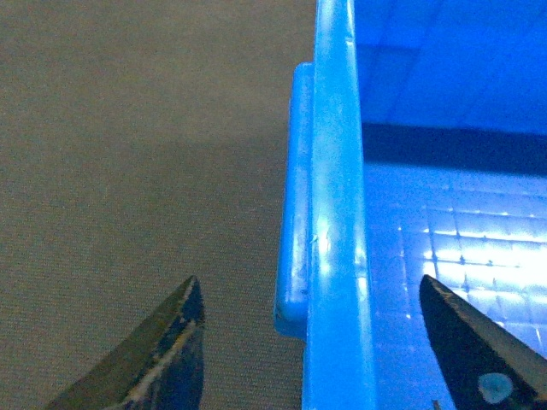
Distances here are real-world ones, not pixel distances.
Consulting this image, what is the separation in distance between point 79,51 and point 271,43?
0.209 metres

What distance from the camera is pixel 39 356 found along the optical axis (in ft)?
0.720

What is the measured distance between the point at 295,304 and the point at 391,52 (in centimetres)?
22.2

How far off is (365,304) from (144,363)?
0.164ft

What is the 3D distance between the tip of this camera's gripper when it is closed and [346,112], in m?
0.056

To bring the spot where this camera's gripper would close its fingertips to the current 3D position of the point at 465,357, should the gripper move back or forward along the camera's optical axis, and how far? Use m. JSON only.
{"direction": "back", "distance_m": 0.019}

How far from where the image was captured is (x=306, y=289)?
87 mm

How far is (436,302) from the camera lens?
0.092 meters

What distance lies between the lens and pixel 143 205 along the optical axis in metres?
0.277

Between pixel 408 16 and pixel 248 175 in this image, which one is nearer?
pixel 408 16

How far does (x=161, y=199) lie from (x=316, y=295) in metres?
0.227

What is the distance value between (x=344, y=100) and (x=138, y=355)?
9.1cm

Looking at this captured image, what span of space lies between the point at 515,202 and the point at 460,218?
2.12 inches

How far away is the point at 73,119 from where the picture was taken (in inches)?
12.65

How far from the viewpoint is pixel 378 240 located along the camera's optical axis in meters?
0.263

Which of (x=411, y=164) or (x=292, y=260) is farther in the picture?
(x=411, y=164)

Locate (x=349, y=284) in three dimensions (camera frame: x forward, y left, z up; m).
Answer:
(0.083, -0.016, -0.017)

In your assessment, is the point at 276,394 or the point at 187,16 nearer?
the point at 276,394

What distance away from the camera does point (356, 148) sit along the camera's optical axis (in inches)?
4.01

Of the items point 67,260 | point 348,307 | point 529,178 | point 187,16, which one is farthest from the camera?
point 187,16

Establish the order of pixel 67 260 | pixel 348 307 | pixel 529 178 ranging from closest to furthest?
pixel 348 307
pixel 67 260
pixel 529 178

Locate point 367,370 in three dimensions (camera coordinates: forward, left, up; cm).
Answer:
(7.4, -1.8, -3.4)

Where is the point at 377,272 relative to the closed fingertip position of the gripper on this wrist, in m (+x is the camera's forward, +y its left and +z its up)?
(0.150, -0.060, -0.020)

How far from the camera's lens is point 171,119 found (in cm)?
32.5

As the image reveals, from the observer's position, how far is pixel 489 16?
0.221 metres

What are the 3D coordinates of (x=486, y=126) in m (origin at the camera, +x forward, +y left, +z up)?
(0.313, -0.186, 0.079)

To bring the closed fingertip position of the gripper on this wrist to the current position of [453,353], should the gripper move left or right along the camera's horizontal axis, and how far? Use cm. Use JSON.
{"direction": "right", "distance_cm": 3.4}
